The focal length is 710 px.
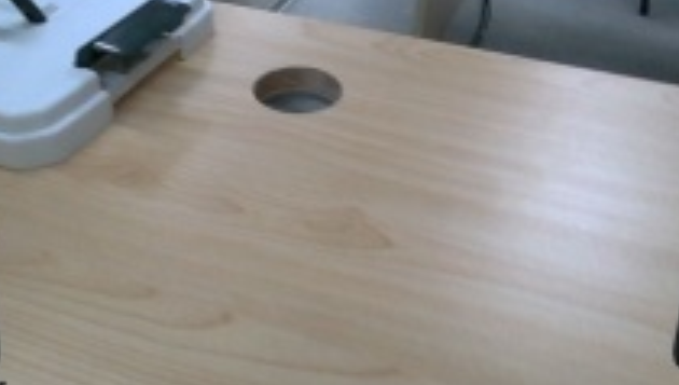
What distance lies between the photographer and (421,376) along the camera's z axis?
24.8 centimetres

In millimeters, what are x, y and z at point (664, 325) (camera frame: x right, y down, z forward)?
(120, 49, 273)

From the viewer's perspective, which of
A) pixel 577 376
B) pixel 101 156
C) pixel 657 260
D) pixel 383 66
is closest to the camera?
pixel 577 376

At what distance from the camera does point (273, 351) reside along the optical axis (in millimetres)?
252

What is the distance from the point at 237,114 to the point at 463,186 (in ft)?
0.399

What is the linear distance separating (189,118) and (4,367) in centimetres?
16.4

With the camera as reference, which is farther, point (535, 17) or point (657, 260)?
point (535, 17)

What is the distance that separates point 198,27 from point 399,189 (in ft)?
0.556

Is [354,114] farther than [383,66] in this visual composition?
No

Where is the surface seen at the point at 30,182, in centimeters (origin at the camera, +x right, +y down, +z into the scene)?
(-14.3, -0.5, 31.4)

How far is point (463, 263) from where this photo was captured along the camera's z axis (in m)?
0.292

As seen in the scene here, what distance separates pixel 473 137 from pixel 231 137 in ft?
0.399

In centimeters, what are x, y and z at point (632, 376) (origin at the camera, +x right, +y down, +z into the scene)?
(10.1, 6.4, 25.3)

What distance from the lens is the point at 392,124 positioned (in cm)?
36.5

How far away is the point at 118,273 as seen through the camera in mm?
276

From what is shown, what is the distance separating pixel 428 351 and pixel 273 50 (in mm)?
226

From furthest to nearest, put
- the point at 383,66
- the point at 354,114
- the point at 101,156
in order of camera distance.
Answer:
the point at 383,66 > the point at 354,114 > the point at 101,156

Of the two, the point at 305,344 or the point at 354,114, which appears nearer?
the point at 305,344

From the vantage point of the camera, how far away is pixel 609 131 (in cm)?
37.1

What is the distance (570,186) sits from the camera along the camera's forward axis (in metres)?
0.334

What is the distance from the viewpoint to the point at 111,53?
1.104 ft

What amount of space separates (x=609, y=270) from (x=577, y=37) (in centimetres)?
159.4

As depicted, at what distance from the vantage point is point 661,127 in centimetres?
37.6
